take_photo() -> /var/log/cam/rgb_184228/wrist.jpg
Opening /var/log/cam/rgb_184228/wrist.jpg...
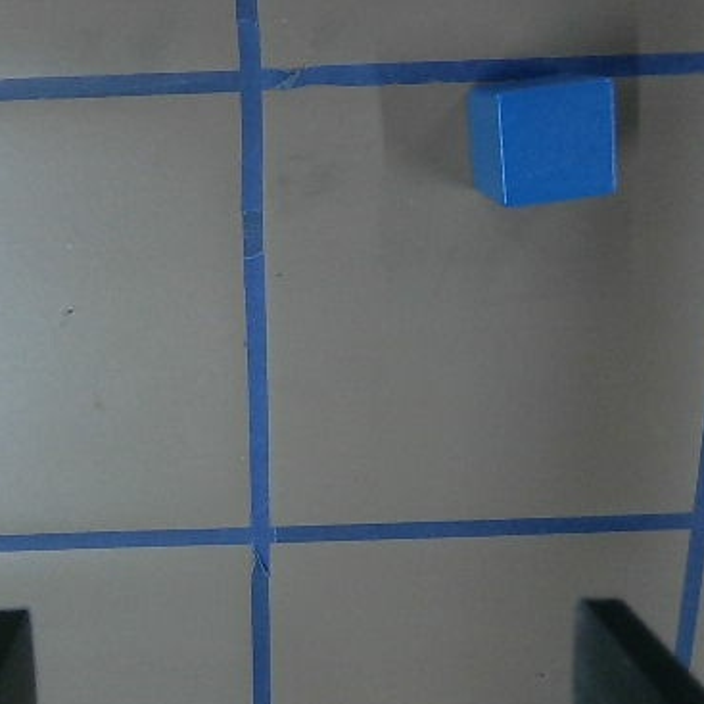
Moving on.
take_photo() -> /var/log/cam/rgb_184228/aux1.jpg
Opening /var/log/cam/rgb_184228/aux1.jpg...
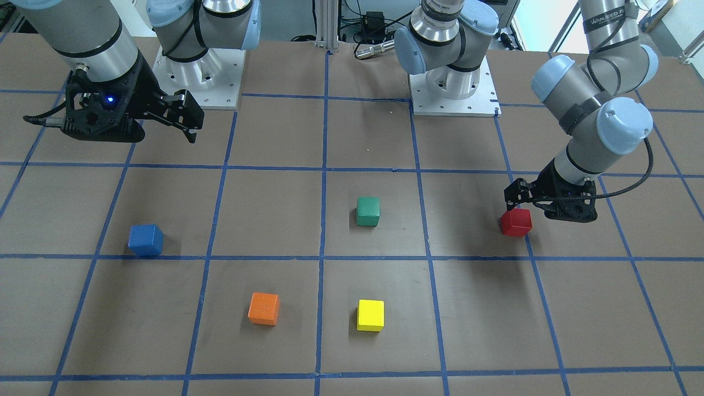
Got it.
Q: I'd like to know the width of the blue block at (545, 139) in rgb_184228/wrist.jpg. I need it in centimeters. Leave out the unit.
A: 6.5
